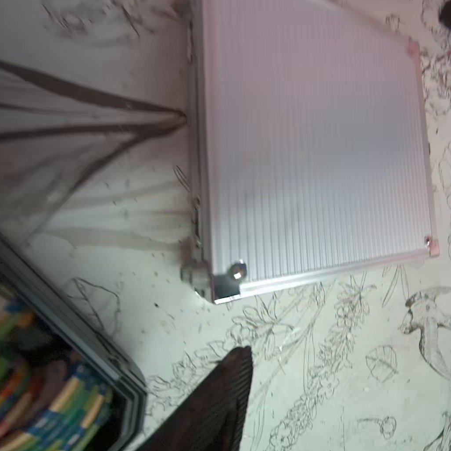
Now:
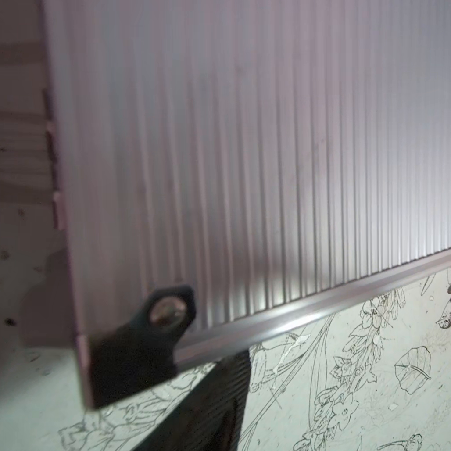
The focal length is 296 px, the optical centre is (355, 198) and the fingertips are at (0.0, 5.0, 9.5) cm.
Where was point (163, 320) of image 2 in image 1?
[234, 280]
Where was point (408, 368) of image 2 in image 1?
[377, 361]
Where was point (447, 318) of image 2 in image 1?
[407, 326]
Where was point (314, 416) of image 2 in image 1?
[307, 385]
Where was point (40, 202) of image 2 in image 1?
[169, 249]
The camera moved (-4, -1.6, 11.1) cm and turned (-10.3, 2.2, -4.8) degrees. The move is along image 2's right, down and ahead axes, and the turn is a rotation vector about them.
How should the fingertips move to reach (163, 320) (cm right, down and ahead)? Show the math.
Match in image 1: (234, 280)
Lens distortion: small
Corrected for the turn = (234, 280) rotated by (10.3, -2.2, 4.8) degrees = (220, 215)
Shift in y = 215 - 320 = -105 px
Pixels from centre = 215 - 198 = 17 px
Depth = (focal length * move down - pixels from centre * move ahead) / shift = (296 * (-1.6) - 17 * 11.1) / (-105) = (-473.6 - 188.7) / (-105) = -662.3 / (-105) = 6.3 cm
Right of the camera = (x - centre x) * depth / focal length = (163 - 355) * 6.3 / 296 = -4.1 cm
Down from the camera = (y - centre y) * depth / focal length = (320 - 198) * 6.3 / 296 = 2.6 cm
From the fingertips = (right, down, depth) - fingertips = (-4.1, 2.6, 6.3) - (0.0, 5.0, 9.5) = (-4.1, -2.4, -3.2) cm
Between the fingers? no
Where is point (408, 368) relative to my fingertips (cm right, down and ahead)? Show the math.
Match in image 1: (377, 361)
Lens distortion: small
Corrected for the turn = (377, 361) rotated by (10.3, -2.2, 4.8) degrees = (354, 298)
Shift in y = 298 - 368 = -70 px
Pixels from centre = 298 - 198 = 100 px
Depth = (focal length * move down - pixels from centre * move ahead) / shift = (296 * (-1.6) - 100 * 11.1) / (-70) = (-473.6 - 1110) / (-70) = -1583.6 / (-70) = 22.6 cm
Right of the camera ≈ 4.0 cm
Down from the camera ≈ 12.2 cm
From the fingertips = (right, down, depth) - fingertips = (4.0, 12.2, 22.6) - (0.0, 5.0, 9.5) = (4.0, 7.2, 13.1) cm
Between the fingers? no
